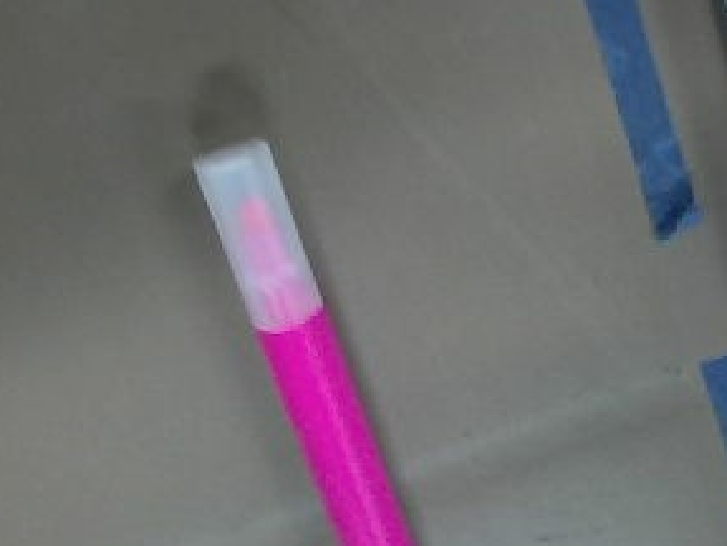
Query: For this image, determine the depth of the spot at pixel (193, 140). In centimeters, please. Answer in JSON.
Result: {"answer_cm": 23.7}
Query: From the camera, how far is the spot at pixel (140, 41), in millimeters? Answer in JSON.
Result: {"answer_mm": 229}
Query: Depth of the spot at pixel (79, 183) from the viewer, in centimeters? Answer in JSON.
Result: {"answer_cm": 23.9}
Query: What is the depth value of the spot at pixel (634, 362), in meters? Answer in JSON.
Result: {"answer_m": 0.259}
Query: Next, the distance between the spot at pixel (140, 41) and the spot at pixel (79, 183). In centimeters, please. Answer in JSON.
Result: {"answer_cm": 3.2}
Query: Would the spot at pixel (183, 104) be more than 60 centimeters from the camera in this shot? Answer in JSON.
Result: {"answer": false}
